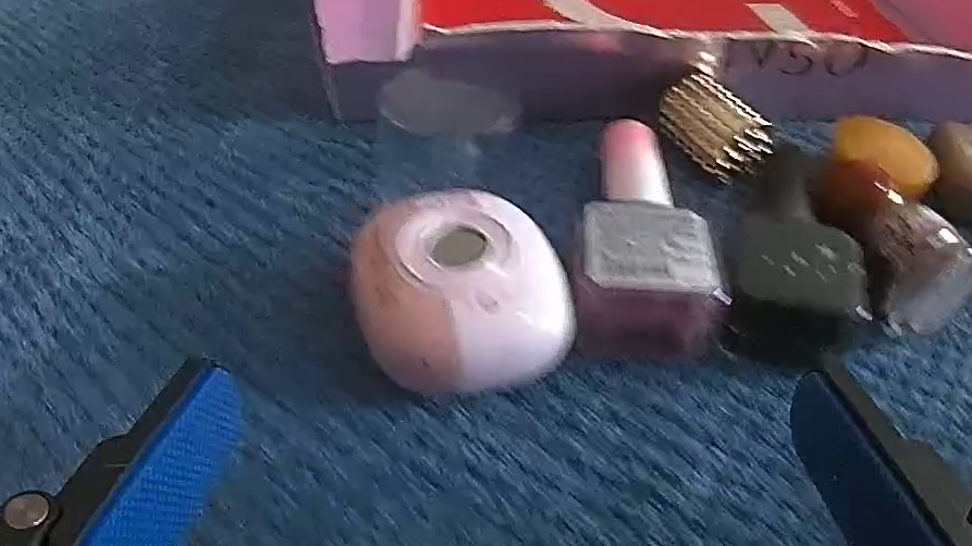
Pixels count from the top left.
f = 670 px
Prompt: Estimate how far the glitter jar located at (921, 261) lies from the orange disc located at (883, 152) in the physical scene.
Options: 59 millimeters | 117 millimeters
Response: 59 millimeters

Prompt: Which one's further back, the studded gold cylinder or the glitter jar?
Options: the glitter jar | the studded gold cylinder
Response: the studded gold cylinder

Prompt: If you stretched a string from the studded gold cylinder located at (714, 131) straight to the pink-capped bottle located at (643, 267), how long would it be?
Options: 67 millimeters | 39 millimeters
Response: 67 millimeters

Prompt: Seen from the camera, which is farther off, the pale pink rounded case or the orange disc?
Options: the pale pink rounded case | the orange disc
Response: the orange disc

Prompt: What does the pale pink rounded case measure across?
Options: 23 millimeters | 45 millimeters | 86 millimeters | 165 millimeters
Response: 45 millimeters

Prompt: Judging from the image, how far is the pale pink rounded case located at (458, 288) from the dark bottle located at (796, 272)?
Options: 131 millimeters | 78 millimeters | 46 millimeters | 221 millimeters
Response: 78 millimeters

